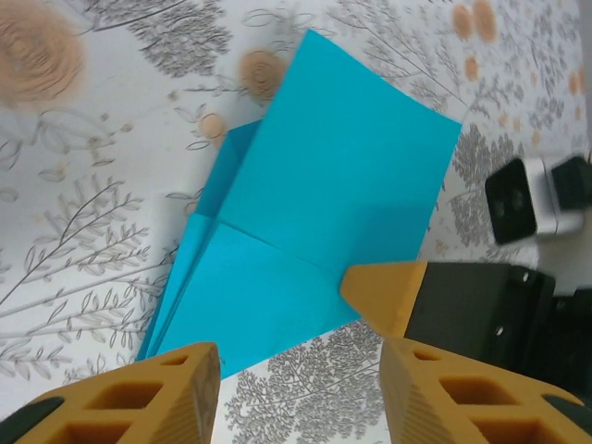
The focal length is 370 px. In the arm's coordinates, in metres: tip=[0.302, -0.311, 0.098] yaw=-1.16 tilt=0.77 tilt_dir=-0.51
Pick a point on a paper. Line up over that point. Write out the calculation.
Paper: pixel (314, 213)
Spot straight below the gripper: (189, 303)
Offset right in the image ≈ 0.056 m
Offset up in the image ≈ 0.039 m
Image right, in the arm's axes = (cos(yaw), sin(yaw)) = (cos(-1.16), sin(-1.16)) = (0.399, -0.917)
Image up, in the arm's axes = (-sin(yaw), cos(yaw)) = (0.917, 0.399)
Move = offset right · image right + offset up · image up = 0.056 · (0.399, -0.917) + 0.039 · (0.917, 0.399) = (0.058, -0.036) m
New position = tip + move = (0.302, -0.311) + (0.058, -0.036) = (0.360, -0.347) m
Distance to move = √(0.058² + (-0.036)²) = 0.068 m
Lined up already (within 0.02 m)? 0.068 ≥ 0.02, so no
